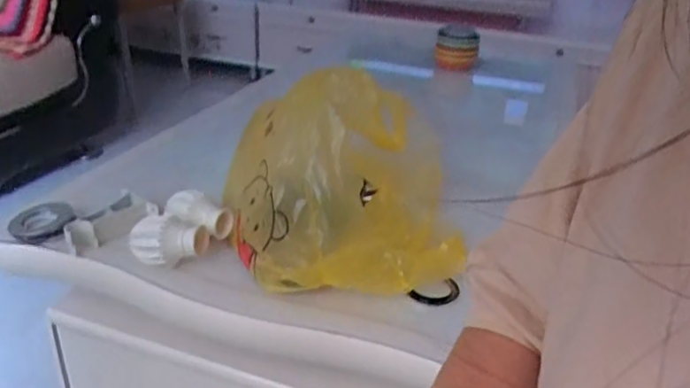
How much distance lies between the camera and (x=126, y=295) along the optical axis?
692 millimetres

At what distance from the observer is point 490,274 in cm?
40.9

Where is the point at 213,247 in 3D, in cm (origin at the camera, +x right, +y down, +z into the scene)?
(-15.9, 6.5, 71.4)

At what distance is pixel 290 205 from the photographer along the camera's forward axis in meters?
0.603

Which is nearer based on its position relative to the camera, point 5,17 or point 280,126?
point 280,126

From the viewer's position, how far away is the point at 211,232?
71.4 cm

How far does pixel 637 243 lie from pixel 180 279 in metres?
0.524

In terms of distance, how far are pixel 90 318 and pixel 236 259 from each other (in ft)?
0.743

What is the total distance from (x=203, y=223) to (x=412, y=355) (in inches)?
11.46

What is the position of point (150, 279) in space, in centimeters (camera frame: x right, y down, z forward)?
(-22.1, 9.7, 67.2)

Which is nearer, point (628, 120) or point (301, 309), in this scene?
point (628, 120)

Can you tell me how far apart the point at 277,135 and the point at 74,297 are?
14.27 inches

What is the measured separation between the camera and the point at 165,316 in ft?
2.248

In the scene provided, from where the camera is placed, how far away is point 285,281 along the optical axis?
632 millimetres

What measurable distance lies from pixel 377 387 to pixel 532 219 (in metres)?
0.352

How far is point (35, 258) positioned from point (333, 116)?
0.424m

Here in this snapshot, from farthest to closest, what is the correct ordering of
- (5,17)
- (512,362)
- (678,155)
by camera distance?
(5,17) > (512,362) > (678,155)

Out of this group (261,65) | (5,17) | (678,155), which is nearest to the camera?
(678,155)

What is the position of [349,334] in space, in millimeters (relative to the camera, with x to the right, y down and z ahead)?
(5, 144, 606)

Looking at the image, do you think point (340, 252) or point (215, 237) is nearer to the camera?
point (340, 252)

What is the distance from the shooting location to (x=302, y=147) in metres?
0.600

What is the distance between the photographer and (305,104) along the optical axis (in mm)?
633

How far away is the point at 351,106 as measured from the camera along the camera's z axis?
2.162 feet
